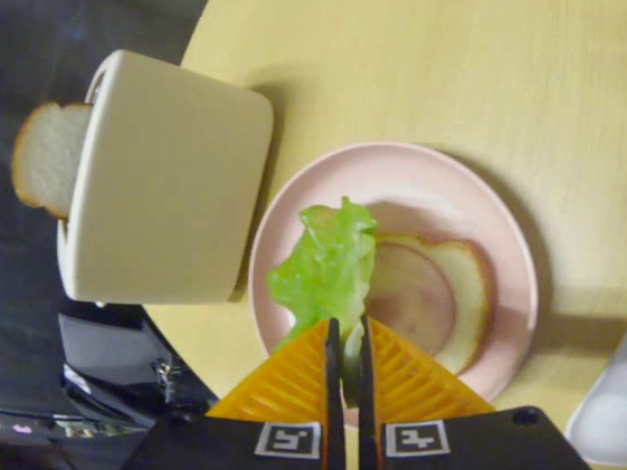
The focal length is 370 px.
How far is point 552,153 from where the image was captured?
0.538ft

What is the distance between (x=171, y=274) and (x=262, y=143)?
15.3 cm

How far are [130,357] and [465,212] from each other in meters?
1.06

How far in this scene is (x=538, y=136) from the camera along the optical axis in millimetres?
170

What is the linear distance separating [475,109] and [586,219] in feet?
0.34

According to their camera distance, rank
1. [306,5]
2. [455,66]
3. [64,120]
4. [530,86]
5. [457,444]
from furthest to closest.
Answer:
[306,5] → [64,120] → [455,66] → [530,86] → [457,444]

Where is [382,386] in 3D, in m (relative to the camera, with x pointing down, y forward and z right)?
(0.055, 0.103, 0.020)

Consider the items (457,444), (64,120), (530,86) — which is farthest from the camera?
(64,120)

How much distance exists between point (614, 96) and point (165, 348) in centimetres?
96.3

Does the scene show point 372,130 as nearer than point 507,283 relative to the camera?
No

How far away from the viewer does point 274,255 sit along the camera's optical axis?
0.29m

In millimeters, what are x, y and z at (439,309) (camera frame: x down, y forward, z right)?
(49, 191, 68)

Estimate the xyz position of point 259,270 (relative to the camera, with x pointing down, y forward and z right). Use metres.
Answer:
(0.034, 0.292, -0.043)

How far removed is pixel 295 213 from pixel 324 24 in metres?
0.21

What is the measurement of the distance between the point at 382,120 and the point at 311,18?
0.18 meters

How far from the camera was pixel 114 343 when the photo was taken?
34.82 inches

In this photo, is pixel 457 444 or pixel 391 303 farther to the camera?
pixel 391 303

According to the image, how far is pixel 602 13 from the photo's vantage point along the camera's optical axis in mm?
127

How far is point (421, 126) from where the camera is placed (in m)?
0.22

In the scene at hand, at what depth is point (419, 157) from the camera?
197mm

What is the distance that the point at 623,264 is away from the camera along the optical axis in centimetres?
13.5

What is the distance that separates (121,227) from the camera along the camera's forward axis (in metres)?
0.25

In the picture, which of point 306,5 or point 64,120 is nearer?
point 64,120
